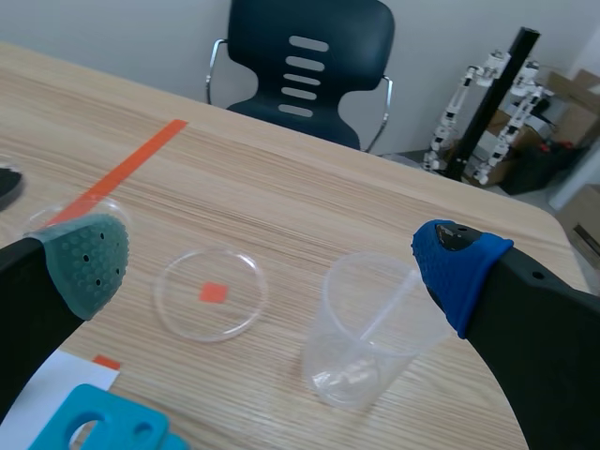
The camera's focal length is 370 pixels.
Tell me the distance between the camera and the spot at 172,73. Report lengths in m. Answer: 1.23 m.
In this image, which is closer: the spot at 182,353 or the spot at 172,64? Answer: The spot at 182,353.
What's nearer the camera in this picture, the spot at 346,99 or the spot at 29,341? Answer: The spot at 29,341.
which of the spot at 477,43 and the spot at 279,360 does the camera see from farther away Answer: The spot at 477,43.
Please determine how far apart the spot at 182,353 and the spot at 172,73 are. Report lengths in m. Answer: 1.18 m.
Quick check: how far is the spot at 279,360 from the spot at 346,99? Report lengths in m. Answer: 1.49 m.
